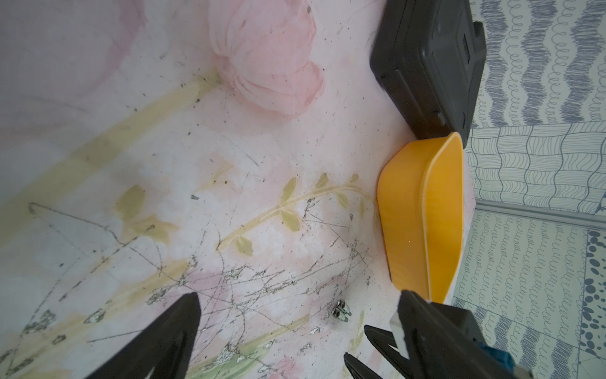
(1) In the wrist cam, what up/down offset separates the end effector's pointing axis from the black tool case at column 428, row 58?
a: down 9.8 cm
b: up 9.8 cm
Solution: b
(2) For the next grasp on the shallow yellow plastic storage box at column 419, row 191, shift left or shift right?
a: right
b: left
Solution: a
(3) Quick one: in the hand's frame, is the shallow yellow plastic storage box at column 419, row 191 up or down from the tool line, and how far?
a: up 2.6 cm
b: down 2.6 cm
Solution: b
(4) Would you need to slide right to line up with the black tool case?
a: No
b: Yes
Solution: b
